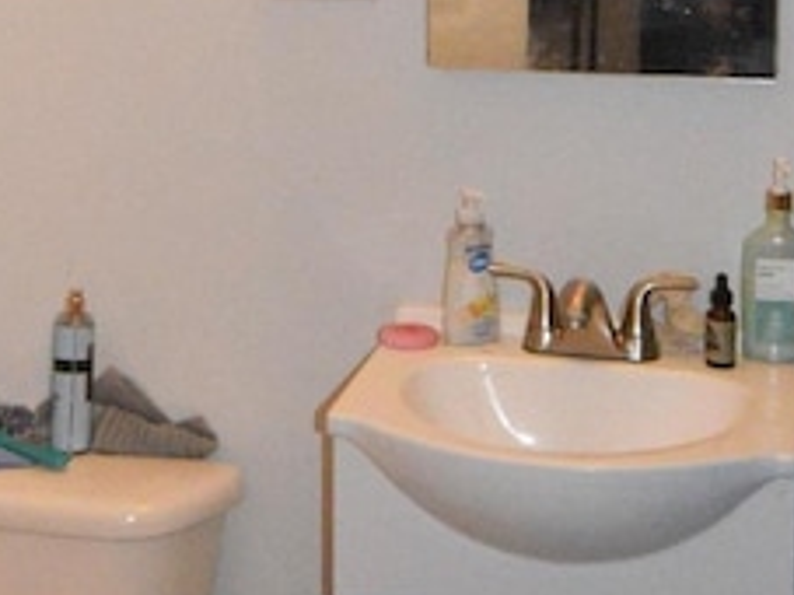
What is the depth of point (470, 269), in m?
2.027
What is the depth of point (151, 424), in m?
2.146
